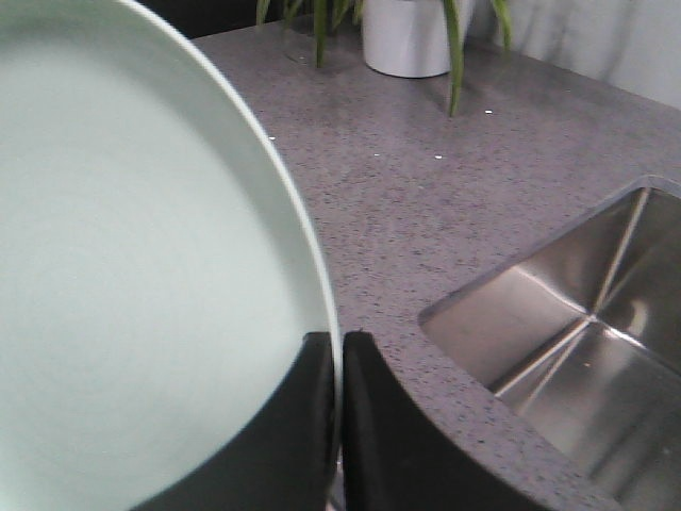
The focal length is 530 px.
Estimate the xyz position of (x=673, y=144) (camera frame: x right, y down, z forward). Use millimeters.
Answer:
(382, -108, 608)

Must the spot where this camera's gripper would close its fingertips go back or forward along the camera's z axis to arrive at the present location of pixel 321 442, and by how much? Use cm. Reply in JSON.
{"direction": "back", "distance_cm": 4.4}

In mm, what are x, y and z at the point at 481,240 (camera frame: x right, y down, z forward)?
(125, 2, 465)

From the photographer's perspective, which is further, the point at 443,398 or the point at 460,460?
the point at 443,398

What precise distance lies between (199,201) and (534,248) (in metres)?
0.382

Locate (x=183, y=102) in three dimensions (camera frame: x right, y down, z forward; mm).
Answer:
(-39, -34, 133)

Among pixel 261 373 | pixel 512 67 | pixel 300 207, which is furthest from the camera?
pixel 512 67

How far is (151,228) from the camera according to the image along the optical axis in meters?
0.144

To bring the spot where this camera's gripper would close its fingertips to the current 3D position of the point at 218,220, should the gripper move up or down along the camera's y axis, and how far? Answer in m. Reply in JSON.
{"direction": "up", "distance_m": 0.035}

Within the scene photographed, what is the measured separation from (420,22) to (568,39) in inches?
9.22

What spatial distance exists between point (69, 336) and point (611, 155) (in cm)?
58.5

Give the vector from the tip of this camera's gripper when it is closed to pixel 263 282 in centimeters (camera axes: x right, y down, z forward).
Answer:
(-2.0, -1.8, 1.7)

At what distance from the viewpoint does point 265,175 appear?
0.129m

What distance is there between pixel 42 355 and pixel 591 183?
524 mm

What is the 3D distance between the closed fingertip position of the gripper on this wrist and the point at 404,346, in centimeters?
25.6

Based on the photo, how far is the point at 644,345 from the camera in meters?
0.619

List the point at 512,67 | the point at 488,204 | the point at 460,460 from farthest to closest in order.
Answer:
the point at 512,67
the point at 488,204
the point at 460,460

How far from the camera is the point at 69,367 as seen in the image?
15.5 cm

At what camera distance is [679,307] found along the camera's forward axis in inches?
22.64

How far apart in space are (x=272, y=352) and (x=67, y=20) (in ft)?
0.328

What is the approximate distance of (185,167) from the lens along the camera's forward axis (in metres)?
0.139

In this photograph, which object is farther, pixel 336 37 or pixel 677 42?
pixel 336 37

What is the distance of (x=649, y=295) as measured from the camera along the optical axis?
1.959ft

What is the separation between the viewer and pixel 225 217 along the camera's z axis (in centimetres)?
13.8

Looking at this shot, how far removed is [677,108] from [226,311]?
73.5 centimetres

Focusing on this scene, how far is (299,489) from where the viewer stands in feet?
0.203

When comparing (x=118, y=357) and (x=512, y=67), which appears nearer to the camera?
(x=118, y=357)
